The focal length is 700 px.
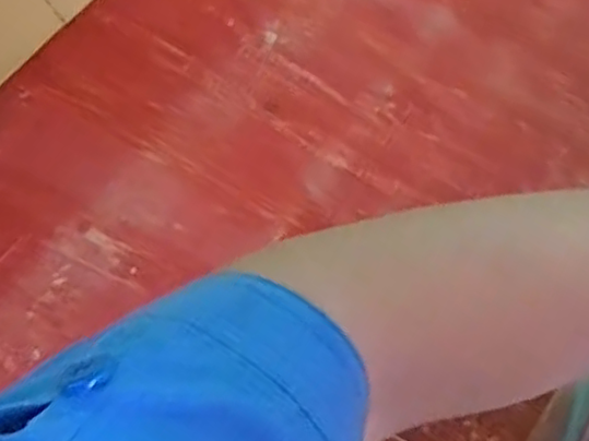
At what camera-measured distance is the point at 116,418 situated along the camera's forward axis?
183 mm

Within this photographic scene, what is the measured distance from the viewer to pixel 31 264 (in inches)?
18.89

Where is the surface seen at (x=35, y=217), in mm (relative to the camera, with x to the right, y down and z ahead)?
(-179, -4, 486)

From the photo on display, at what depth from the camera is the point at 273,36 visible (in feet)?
1.747

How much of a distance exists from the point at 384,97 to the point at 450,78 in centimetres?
5.3

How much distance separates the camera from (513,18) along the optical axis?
1.723 ft

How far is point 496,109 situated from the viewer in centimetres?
49.6

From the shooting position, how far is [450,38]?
1.718 ft

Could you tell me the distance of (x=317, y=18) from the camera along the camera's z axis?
21.06 inches

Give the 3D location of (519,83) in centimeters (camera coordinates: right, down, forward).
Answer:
(16.6, -10.2, 50.3)

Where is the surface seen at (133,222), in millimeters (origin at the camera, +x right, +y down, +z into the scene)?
(-111, -1, 487)

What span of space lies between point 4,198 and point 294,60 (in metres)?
0.231

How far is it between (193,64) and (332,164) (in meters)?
0.138

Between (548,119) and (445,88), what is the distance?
0.075m

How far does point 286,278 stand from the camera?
9.64 inches

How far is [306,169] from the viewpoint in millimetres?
490

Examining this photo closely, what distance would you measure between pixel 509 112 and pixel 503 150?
32mm

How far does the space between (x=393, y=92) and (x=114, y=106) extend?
210mm

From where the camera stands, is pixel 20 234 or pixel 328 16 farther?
pixel 328 16
